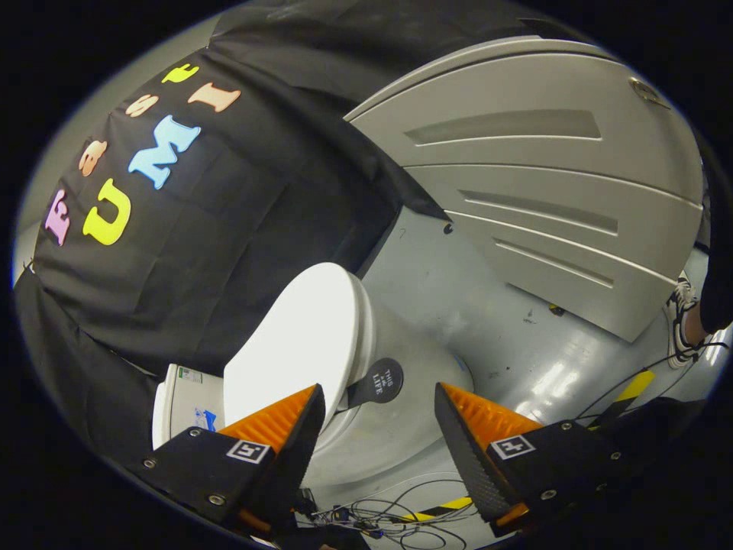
[request] Distance of the grey floor at <497, 328> relative to the black cloth wall at <192, 252> in cm?
[reply] 116.3
[request] Could you check which is nearer to the camera, the black cloth wall at <192, 252> or the grey floor at <497, 328>?
[reply] grey floor
[request] Pixel <376, 234> is how far from the camera in cm?
[reply] 126.9
[request] Distance of pixel <376, 234> relative to pixel <214, 233> in cm?
[reply] 79.7
